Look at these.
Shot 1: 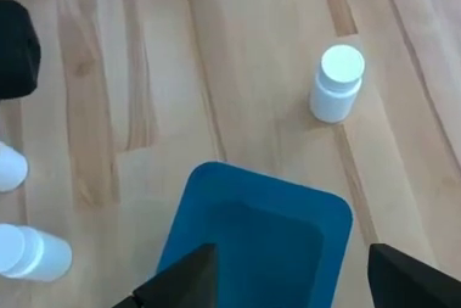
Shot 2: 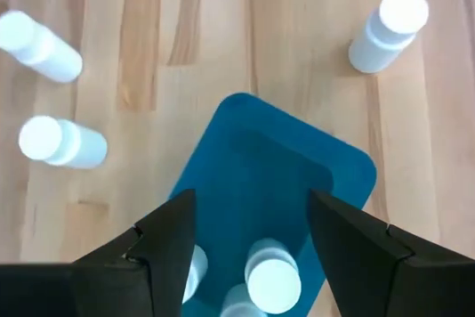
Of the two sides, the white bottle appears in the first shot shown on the right.
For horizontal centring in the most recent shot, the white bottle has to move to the right.
